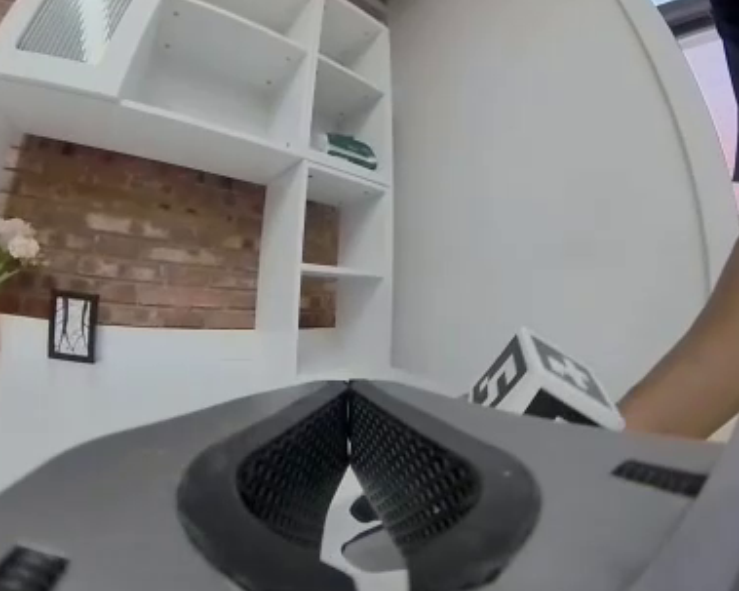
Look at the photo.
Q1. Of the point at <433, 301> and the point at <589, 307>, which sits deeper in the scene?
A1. The point at <433, 301>.

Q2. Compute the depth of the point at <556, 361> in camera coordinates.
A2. 16.0cm.

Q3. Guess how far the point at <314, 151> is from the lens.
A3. 64.6cm.

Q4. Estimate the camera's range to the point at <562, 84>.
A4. 69.7cm.

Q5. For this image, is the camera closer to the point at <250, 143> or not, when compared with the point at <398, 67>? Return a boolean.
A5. True

